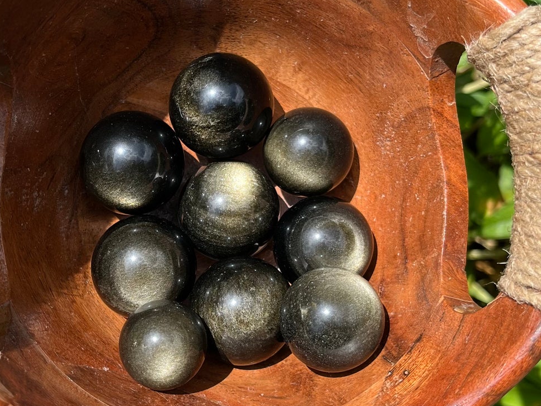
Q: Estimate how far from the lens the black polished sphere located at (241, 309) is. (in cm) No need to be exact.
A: 31 cm.
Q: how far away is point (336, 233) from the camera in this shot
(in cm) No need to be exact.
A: The depth is 31 cm.
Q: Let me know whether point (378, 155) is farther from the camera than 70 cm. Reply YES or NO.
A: NO
